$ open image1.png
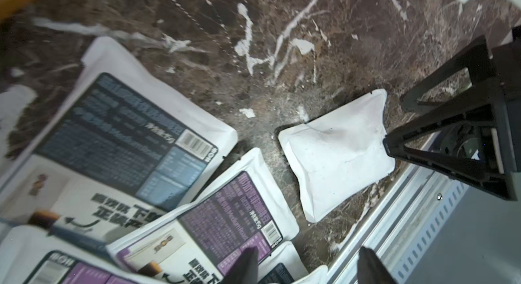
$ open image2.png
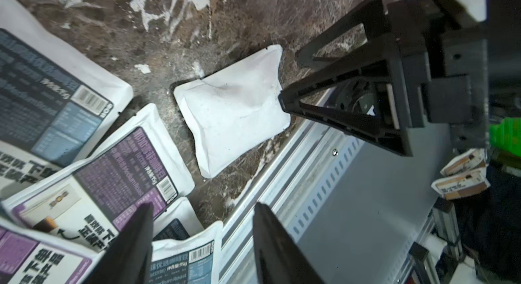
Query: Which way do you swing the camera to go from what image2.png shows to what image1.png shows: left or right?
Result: Left
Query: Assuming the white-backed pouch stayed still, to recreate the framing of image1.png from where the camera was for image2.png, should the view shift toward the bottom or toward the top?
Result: Toward the top
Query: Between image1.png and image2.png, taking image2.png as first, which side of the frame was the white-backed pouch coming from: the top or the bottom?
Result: The top
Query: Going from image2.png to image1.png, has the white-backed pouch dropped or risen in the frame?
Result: Dropped
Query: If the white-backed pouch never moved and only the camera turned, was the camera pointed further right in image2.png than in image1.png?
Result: Yes
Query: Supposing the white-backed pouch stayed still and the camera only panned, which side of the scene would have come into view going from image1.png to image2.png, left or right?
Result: Right
